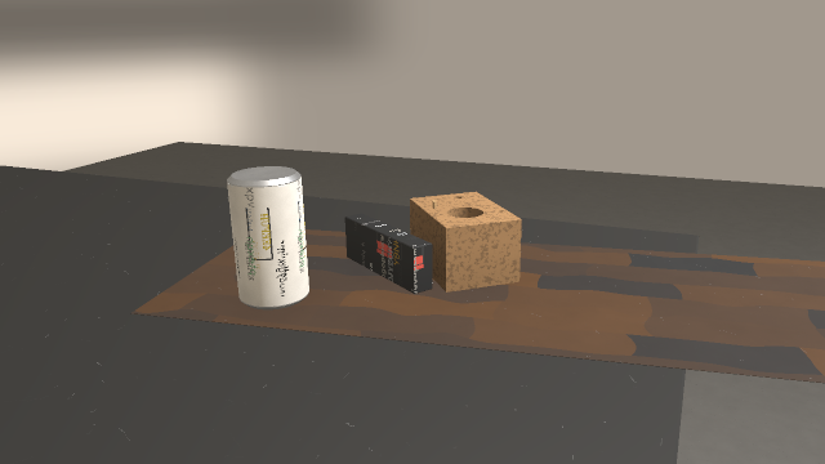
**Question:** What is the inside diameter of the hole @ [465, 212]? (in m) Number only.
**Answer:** 0.037

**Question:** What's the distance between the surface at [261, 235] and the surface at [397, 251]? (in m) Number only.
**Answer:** 0.136

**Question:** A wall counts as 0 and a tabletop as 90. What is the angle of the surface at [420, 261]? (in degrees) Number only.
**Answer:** 0

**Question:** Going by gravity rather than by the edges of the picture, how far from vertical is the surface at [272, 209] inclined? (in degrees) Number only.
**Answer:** 0

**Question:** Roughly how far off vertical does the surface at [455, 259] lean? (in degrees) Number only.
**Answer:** 0

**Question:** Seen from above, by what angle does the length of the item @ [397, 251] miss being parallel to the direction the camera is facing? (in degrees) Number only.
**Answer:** 35

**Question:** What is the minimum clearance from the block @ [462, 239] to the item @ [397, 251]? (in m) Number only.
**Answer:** 0.010

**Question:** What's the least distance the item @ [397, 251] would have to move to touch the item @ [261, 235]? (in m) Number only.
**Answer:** 0.077

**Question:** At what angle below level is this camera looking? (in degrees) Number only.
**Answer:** 18

